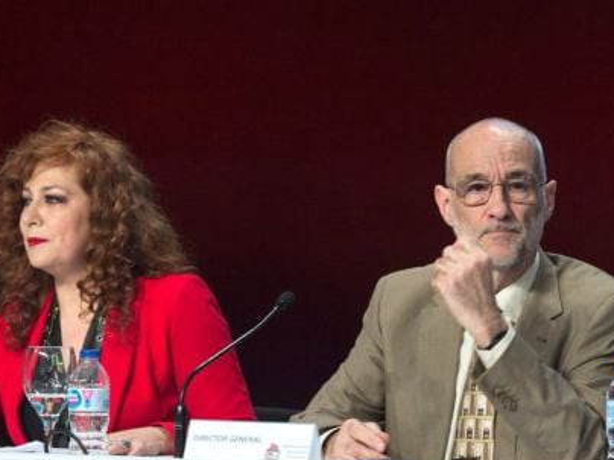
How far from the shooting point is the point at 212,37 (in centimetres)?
929

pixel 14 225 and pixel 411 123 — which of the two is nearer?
pixel 14 225

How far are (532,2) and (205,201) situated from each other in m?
1.19

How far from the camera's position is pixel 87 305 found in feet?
20.7

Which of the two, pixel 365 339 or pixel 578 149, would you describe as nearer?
pixel 365 339

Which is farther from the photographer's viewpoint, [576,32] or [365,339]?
[576,32]

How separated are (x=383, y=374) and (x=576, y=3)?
2885 millimetres

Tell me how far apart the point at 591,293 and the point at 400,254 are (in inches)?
131

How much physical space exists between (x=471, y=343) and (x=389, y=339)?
0.20 m

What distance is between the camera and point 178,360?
6205 mm

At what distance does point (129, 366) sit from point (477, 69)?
2979 millimetres

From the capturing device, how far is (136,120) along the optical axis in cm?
942

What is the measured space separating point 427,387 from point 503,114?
306 cm

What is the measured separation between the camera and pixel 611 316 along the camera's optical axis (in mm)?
5785

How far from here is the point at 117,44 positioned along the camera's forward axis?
941 cm

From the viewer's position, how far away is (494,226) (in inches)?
234

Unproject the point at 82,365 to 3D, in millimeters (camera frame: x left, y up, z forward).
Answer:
(343, -207, 5034)

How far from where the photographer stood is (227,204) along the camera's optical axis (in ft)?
30.9

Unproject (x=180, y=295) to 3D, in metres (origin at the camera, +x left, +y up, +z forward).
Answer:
(0.24, -0.13, 6.31)

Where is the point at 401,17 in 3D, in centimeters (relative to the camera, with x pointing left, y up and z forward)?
(-26, 58, 902)

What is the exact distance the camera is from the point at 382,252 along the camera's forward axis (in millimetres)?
9218
